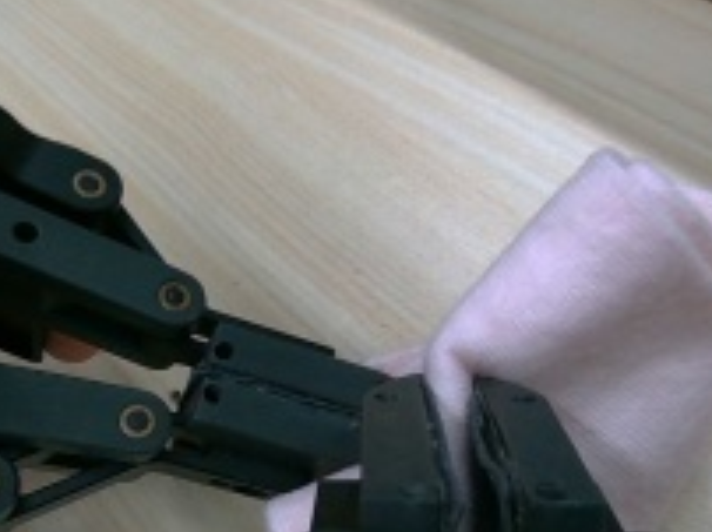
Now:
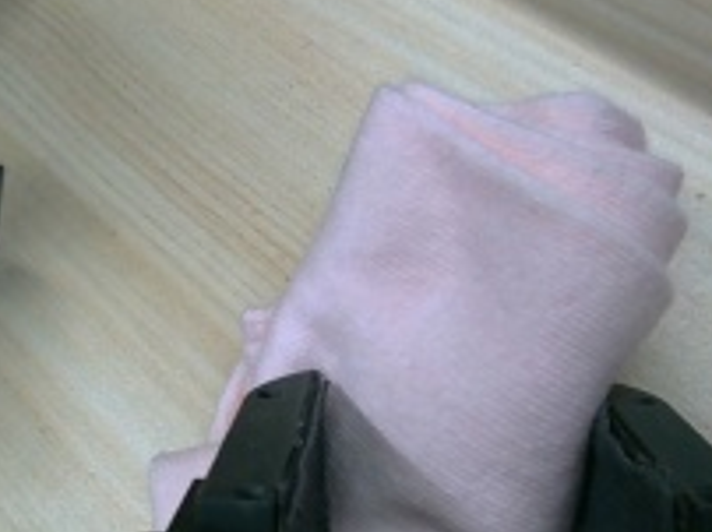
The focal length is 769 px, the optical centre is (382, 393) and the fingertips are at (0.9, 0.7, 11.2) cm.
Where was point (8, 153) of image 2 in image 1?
[148, 215]
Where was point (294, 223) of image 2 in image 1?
[389, 282]
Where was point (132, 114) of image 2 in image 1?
[257, 191]
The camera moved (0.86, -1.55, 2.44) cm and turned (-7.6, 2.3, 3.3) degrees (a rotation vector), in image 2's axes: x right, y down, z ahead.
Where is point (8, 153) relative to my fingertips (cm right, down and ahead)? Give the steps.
In image 1: (148, 215)
Lens distortion: small
Without the rotation = (148, 215) rotated by (7.6, -2.3, -3.3) degrees = (90, 116)
Shift in x = 90 - 8 = 82 px
Pixels from centre = 90 - 382 = -292 px
Depth = (focal length * move right - pixels from centre * move ahead) / shift = (769 * 0.86 - (-292) * 2.44) / 82 = (661.34 - (-712.48)) / 82 = 1373.82 / 82 = 16.8 cm
Right of the camera = (x - centre x) * depth / focal length = (8 - 382) * 16.8 / 769 = -8.2 cm
Down from the camera = (y - centre y) * depth / focal length = (153 - 393) * 16.8 / 769 = -5.2 cm
Offset = (right, down, depth) - fingertips = (-8.2, -5.2, 16.8) - (0.9, 0.7, 11.2) = (-9.1, -5.9, 5.6) cm
Between the fingers? no
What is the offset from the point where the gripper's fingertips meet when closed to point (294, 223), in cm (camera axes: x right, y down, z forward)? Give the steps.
In image 1: (389, 282)
Lens distortion: small
Without the rotation = (389, 282) rotated by (7.6, -2.3, -3.3) degrees = (348, 176)
Shift in x = 348 - 294 = 54 px
Pixels from centre = 348 - 382 = -34 px
Depth = (focal length * move right - pixels from centre * move ahead) / shift = (769 * 0.86 - (-34) * 2.44) / 54 = (661.34 - (-82.96)) / 54 = 744.3 / 54 = 13.8 cm
Right of the camera = (x - centre x) * depth / focal length = (294 - 382) * 13.8 / 769 = -1.6 cm
Down from the camera = (y - centre y) * depth / focal length = (223 - 393) * 13.8 / 769 = -3.1 cm
Offset = (right, down, depth) - fingertips = (-1.6, -3.1, 13.8) - (0.9, 0.7, 11.2) = (-2.5, -3.8, 2.6) cm
Between the fingers? no
